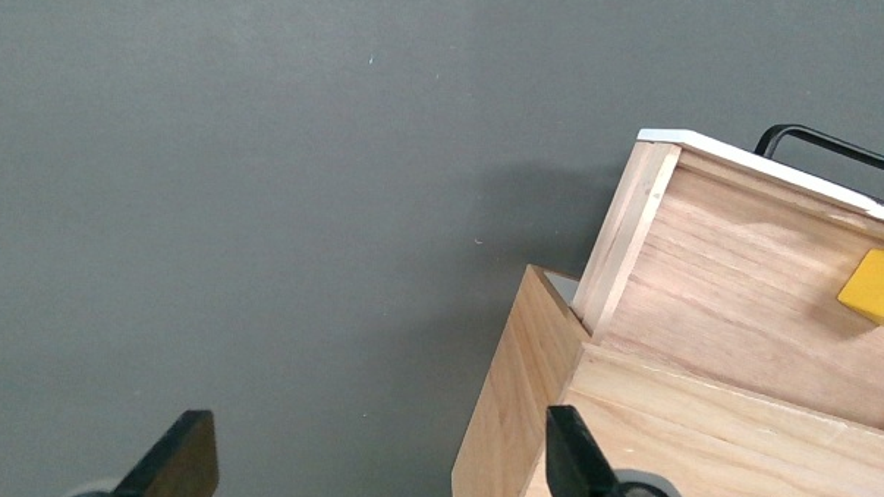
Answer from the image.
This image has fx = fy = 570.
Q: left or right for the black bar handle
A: Right.
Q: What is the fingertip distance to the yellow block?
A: 16.9 inches.
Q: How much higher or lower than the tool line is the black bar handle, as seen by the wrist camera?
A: 4.2 inches up.
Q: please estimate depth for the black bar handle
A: 15.8 inches.
